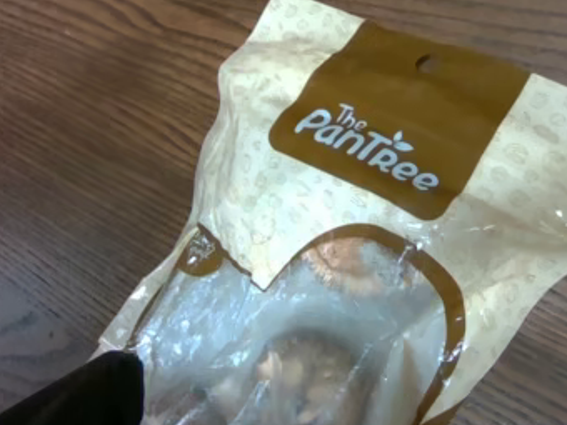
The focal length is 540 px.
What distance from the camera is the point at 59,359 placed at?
272 mm

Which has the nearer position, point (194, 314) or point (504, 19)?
point (504, 19)

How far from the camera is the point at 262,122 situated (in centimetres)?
19.5

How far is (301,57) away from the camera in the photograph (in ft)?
0.67

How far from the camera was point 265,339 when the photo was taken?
0.20 metres

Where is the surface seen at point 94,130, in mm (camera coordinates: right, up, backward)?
(-89, 40, -274)

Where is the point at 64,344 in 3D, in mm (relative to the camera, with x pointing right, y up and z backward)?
(-99, -60, -271)

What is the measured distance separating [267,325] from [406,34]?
0.12 meters

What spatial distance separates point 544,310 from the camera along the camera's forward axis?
16.5 centimetres

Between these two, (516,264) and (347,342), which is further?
(347,342)

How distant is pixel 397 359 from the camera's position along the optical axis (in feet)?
0.56

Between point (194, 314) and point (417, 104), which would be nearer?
point (417, 104)

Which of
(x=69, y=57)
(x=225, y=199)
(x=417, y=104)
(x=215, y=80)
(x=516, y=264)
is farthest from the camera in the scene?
(x=69, y=57)

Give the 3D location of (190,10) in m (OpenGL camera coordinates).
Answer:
(-0.041, 0.092, -0.251)

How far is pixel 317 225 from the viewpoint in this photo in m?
0.18

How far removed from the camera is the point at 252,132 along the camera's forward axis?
19.7 centimetres

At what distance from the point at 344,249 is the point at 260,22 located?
10.7 centimetres

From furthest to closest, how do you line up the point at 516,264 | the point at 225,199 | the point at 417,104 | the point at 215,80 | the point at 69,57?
1. the point at 69,57
2. the point at 215,80
3. the point at 225,199
4. the point at 417,104
5. the point at 516,264

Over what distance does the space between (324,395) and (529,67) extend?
129 millimetres

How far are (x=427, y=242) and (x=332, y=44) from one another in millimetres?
92

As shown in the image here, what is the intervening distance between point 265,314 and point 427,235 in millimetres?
71

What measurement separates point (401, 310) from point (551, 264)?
0.05 metres

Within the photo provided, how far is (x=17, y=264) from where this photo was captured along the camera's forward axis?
292 millimetres
